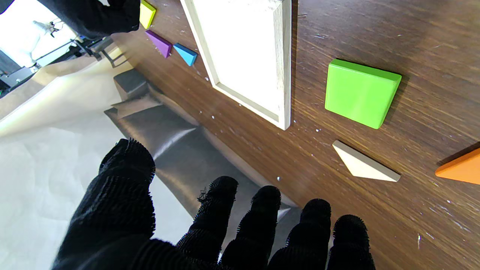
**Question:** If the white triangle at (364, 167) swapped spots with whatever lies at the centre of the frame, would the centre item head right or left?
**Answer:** right

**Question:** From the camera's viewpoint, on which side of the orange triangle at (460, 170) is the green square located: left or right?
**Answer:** left

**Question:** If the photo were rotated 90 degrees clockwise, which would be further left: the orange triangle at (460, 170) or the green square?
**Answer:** the orange triangle

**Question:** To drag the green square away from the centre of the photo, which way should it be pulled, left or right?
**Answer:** right

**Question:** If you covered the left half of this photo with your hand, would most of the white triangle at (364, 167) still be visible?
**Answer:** yes

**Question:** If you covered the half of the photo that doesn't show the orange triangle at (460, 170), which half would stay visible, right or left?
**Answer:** right

